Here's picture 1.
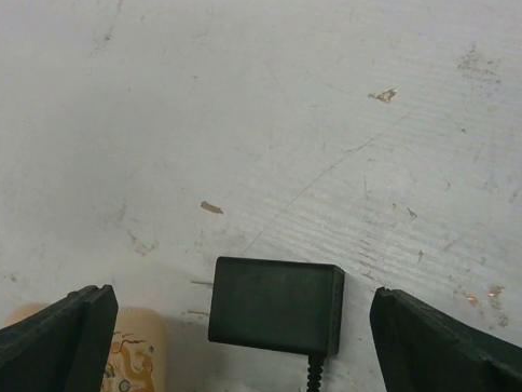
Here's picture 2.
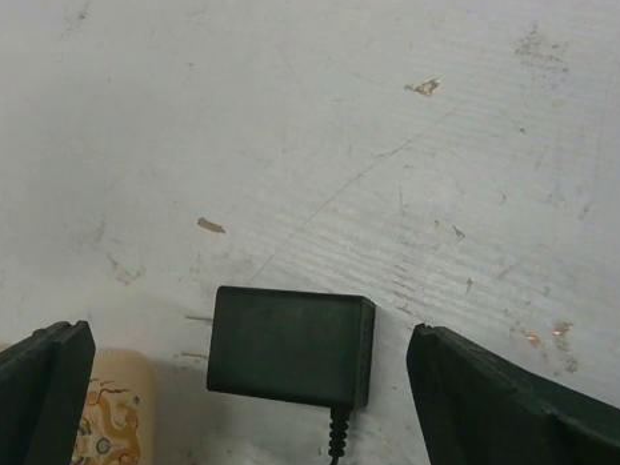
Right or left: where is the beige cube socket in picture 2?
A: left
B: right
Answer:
A
